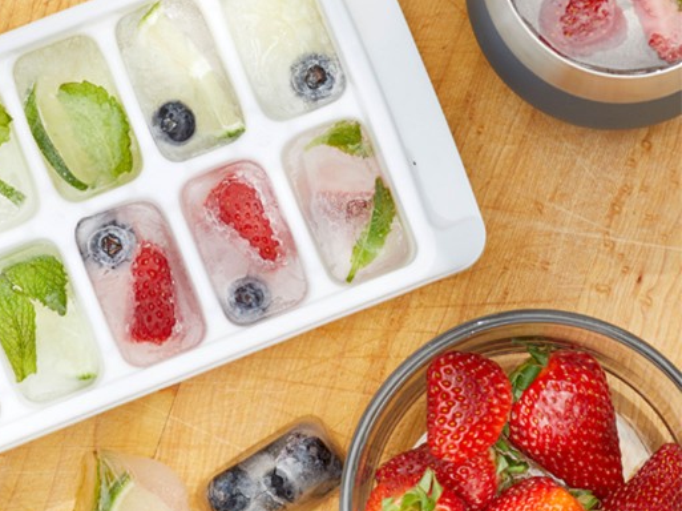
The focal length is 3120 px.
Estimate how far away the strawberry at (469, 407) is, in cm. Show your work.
Opposite edges: (460, 351), (460, 463)
Physical size ≈ 3.3 cm
Size in the image = 463 − 351 = 112 px
Distance from the camera = focal length × physical size / size in the image = 3120 × 3.3 / 112 = 91.9 cm
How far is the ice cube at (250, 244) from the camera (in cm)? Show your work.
Opposite edges: (216, 170), (273, 316)
Physical size ≈ 4.8 cm
Size in the image = √((273 − 216)² + (316 − 170)²) = 157 px
Distance from the camera = focal length × physical size / size in the image = 3120 × 4.8 / 157 = 95.4 cm
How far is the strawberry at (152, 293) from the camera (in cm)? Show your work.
Opposite edges: (154, 243), (152, 344)
Physical size ≈ 3.1 cm
Size in the image = √((154 − 152)² + (344 − 243)²) = 101 px
Distance from the camera = focal length × physical size / size in the image = 3120 × 3.1 / 101 = 95.8 cm
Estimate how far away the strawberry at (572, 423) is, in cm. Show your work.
Opposite edges: (570, 348), (570, 487)
Physical size ≈ 4.1 cm
Size in the image = 487 − 348 = 139 px
Distance from the camera = focal length × physical size / size in the image = 3120 × 4.1 / 139 = 92.0 cm
